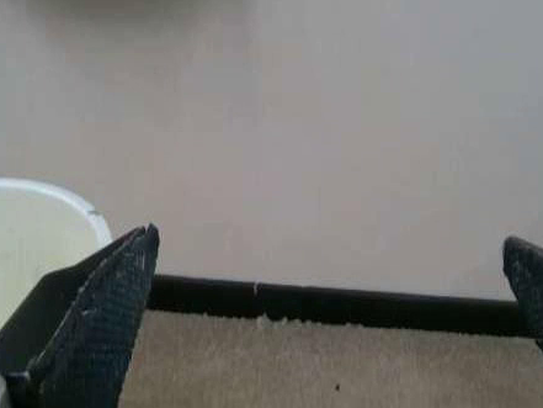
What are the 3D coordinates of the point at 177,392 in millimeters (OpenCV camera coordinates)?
(-123, 185, 519)

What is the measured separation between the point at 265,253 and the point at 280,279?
3.8 centimetres

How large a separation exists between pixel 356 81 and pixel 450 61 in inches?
4.44

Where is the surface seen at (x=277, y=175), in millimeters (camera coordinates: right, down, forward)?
(8, -28, 549)

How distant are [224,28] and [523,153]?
0.40 metres

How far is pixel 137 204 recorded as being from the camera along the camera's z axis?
58.8 cm

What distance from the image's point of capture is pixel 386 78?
1.634 feet

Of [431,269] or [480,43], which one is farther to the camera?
[431,269]

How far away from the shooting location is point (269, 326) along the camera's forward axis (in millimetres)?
601

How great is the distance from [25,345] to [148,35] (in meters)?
0.49

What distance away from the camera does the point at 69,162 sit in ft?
1.89

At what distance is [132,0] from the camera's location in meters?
0.51

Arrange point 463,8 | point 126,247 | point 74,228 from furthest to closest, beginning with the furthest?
1. point 463,8
2. point 74,228
3. point 126,247

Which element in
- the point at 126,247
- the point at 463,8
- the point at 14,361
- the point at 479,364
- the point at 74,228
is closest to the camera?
the point at 14,361

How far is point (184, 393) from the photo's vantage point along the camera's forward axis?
51.9 cm

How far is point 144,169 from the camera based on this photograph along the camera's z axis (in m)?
0.57

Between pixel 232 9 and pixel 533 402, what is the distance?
0.55 m

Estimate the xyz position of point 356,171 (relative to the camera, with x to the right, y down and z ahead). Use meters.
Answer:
(0.113, -0.032, 0.536)

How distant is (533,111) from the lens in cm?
49.7

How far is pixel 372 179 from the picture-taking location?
538mm

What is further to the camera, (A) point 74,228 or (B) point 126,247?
(A) point 74,228

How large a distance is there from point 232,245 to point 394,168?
241mm

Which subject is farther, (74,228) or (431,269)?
(431,269)
